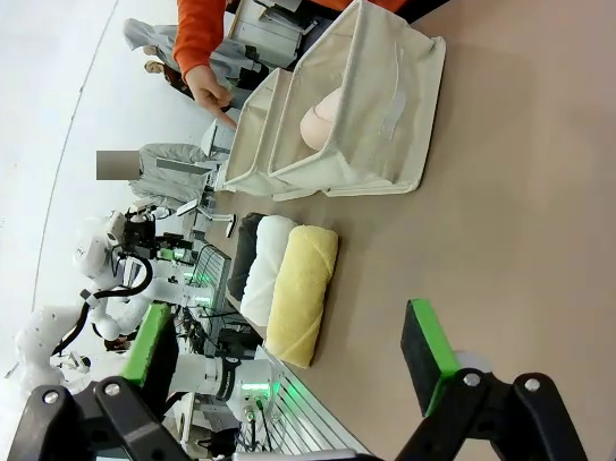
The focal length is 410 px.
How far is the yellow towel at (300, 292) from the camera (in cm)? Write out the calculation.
Physical size ≈ 21.1 cm
Edges: (284, 360), (316, 227)
Size in the image = √((316 - 284)² + (360 - 227)²) = 137 px
Distance from the camera = focal length × physical size / size in the image = 410 × 21.1 / 137 = 63.1 cm
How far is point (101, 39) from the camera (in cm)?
443.4
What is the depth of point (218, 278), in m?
2.237
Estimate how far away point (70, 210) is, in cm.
422.9
